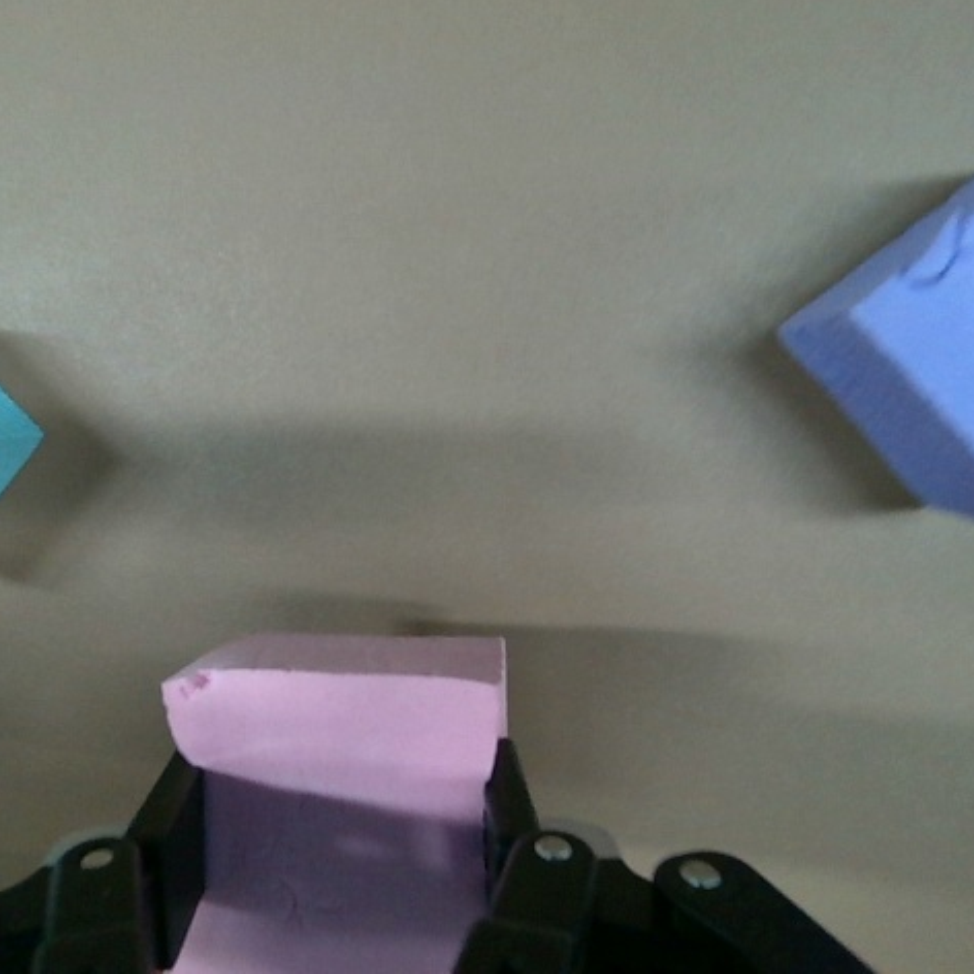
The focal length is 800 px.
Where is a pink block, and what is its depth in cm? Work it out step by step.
Position in the image: (345, 748)
Edge pixels: (207, 804), (481, 804)
Apparent size = 481 - 207 = 274 px
Actual size ≈ 4.9 cm
Distance = focal length × actual size / apparent size = 800 × 4.9 / 274 = 14.3 cm
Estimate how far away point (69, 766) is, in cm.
27.5
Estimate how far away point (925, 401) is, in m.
0.153
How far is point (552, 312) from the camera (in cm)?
22.2
